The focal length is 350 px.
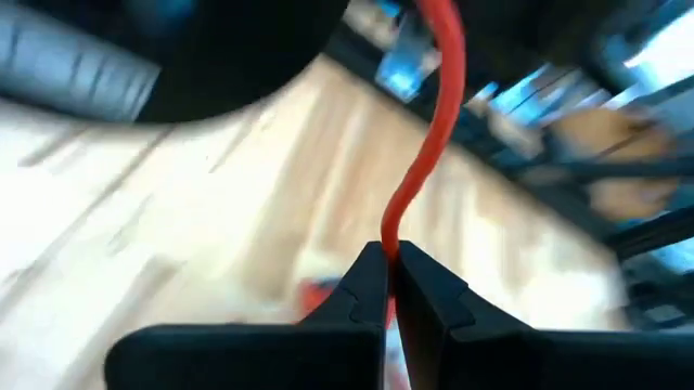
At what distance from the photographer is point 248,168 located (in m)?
0.278

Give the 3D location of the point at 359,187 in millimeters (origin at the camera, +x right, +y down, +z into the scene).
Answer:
(9, -10, 329)

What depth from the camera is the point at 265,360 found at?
35 mm

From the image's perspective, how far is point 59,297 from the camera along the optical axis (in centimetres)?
18.2

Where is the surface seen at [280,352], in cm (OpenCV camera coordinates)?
(-0.7, 1.5, 3.5)

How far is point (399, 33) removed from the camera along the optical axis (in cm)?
46.7

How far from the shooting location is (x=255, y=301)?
9.11 inches

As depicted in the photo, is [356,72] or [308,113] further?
[356,72]

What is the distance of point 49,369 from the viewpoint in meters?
0.167

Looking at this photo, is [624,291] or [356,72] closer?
[356,72]

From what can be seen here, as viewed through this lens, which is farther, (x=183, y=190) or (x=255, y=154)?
(x=255, y=154)

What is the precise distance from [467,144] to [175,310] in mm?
369

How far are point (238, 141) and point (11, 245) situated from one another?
152 mm

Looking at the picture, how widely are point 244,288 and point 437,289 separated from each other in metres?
0.188

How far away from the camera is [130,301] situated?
7.73 inches

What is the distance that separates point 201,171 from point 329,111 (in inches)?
5.98

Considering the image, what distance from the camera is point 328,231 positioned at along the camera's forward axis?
0.943ft
